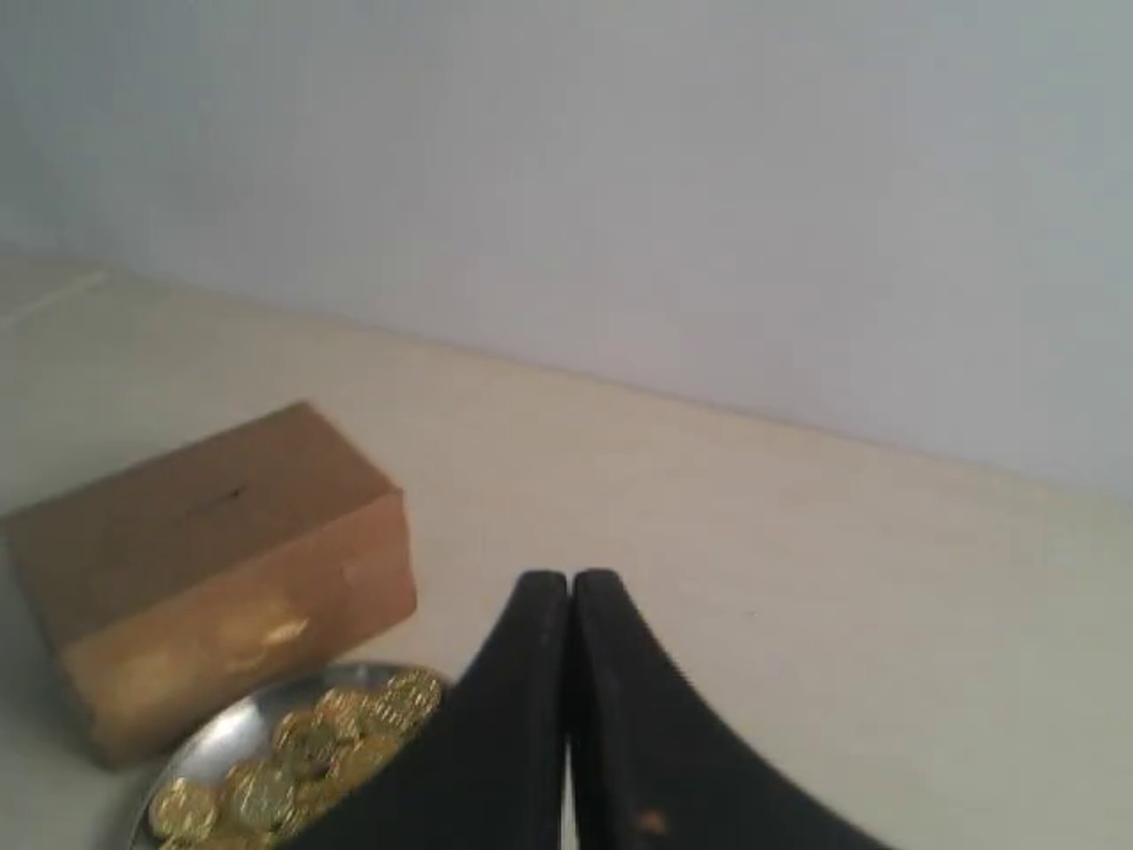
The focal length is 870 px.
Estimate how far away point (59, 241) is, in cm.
102.8
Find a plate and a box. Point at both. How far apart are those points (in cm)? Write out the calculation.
Plate: pixel (213, 744), depth ≈ 47.8 cm
Box: pixel (213, 549), depth ≈ 46.7 cm
Gap across the image ≈ 10.8 cm
Depth gap = 47.8 - 46.7 = 1.1 cm
Total distance = √(gap across the image² + depth gap²) = √(10.8² + 1.1²) = 10.9 cm
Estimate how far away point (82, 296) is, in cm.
93.9
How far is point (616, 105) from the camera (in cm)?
61.3
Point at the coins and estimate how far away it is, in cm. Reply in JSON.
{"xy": [303, 755], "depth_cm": 47.4}
